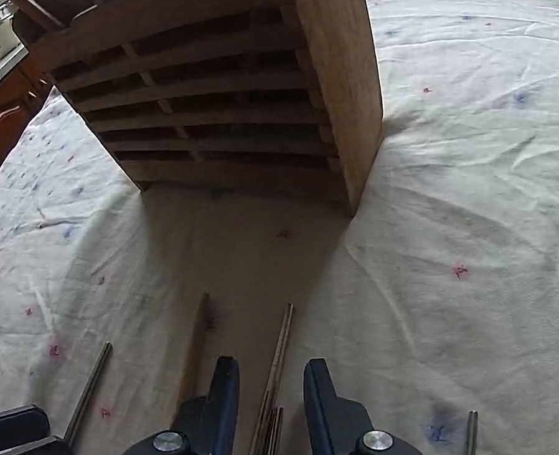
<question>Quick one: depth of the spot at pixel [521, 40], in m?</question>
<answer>approx. 0.222 m</answer>
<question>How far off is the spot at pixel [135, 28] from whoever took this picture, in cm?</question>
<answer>approx. 12.3 cm</answer>
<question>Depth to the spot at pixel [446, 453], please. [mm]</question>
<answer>approx. 97 mm</answer>
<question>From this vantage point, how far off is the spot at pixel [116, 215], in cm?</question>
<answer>approx. 22.1 cm</answer>
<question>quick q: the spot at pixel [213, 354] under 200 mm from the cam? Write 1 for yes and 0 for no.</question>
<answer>1</answer>
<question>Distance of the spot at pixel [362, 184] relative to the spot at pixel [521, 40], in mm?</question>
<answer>approx. 198 mm</answer>
